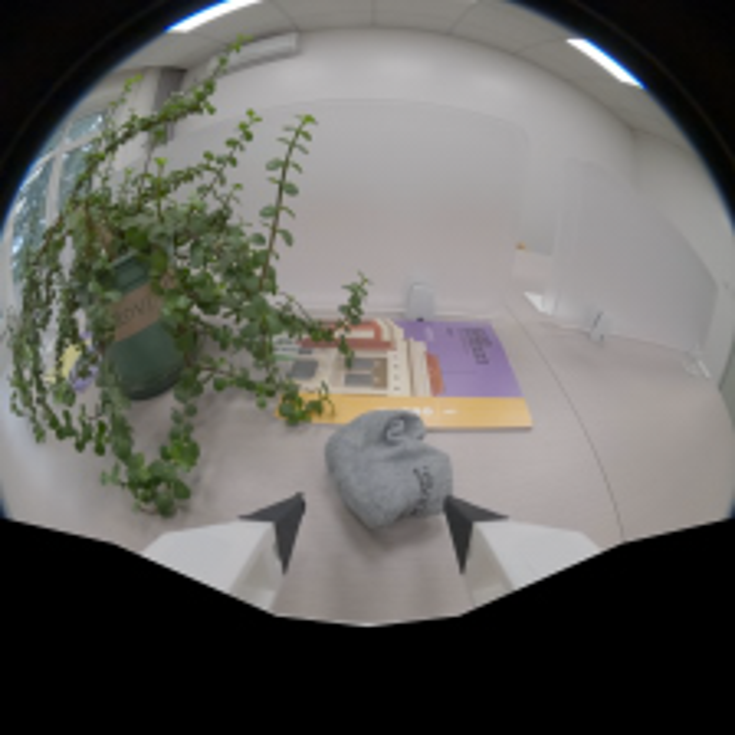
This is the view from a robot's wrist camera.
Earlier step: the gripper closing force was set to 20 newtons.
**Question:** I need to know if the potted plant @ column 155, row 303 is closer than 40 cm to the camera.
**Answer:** yes

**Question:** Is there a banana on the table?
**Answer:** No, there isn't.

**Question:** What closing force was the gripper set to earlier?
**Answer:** It was set to 20 newtons.

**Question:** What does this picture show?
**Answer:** A gripper's view of a table with a bundled gray cloth item, a flat purple and yellow printed item with a picture of a building, and a leafy green plant in a dark green container.

